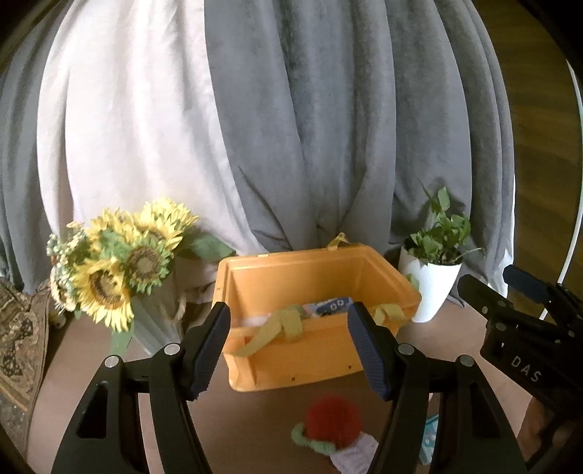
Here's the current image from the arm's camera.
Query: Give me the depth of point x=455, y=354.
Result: 31.3cm
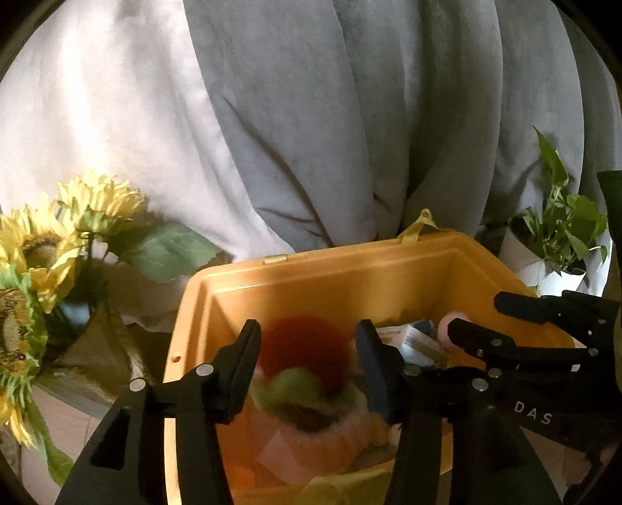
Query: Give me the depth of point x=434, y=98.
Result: 19.5cm
